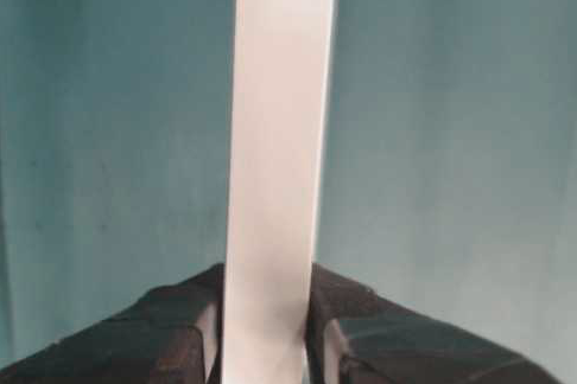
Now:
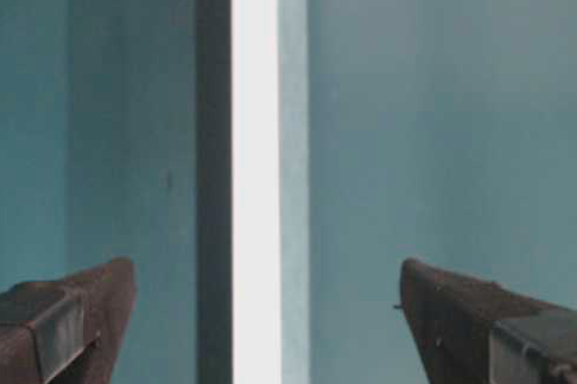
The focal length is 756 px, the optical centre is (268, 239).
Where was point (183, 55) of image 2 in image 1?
out of view
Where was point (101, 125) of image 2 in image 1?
out of view
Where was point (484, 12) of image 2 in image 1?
out of view
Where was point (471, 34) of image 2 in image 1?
out of view
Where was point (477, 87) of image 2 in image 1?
out of view
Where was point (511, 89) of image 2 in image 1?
out of view
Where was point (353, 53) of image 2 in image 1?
out of view
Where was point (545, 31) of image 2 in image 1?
out of view
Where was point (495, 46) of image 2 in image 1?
out of view
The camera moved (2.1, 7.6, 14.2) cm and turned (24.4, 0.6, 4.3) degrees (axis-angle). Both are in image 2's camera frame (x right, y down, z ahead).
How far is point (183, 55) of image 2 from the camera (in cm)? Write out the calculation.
Same point in image 1: out of view, so can't triangulate
Depth by eye ≈ 31.1 cm
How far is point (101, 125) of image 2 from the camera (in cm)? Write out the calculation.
Same point in image 1: out of view, so can't triangulate
Depth by eye ≈ 31.0 cm
